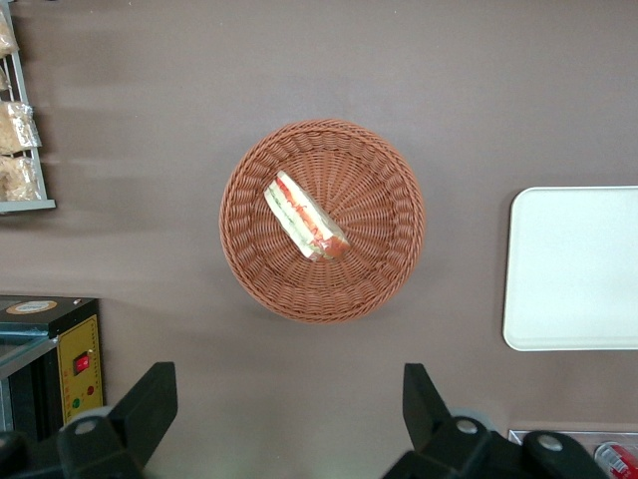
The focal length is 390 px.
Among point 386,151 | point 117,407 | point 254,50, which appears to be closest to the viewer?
point 117,407

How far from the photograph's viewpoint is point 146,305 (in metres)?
0.631

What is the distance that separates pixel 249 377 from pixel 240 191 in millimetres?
315

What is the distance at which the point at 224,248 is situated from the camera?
1.839ft

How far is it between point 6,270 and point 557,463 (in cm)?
77.8

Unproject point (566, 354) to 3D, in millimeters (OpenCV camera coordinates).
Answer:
(407, 183, 638)

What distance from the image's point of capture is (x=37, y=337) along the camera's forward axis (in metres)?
0.509

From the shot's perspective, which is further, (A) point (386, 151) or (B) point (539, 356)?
(B) point (539, 356)

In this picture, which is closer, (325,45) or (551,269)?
(325,45)

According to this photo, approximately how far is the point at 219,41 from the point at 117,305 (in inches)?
17.50

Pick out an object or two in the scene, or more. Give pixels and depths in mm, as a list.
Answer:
- sandwich [304,217]: 504 mm

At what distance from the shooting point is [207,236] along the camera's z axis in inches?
24.02

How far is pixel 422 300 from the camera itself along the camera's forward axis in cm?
62.5

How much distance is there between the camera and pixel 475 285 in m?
0.621

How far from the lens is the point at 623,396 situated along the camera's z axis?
64.9 centimetres

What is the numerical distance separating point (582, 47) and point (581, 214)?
24.4cm

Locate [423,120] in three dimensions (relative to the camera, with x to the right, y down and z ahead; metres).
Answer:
(0.152, -0.187, 0.580)

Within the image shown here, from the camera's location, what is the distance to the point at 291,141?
54.8 centimetres
